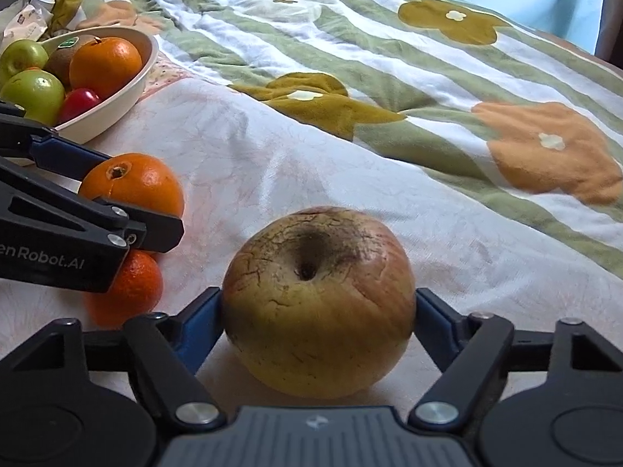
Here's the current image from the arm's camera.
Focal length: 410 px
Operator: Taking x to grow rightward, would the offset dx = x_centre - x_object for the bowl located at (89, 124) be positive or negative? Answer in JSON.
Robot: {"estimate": "positive"}
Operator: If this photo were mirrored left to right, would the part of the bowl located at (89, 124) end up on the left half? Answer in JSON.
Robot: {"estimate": "no"}
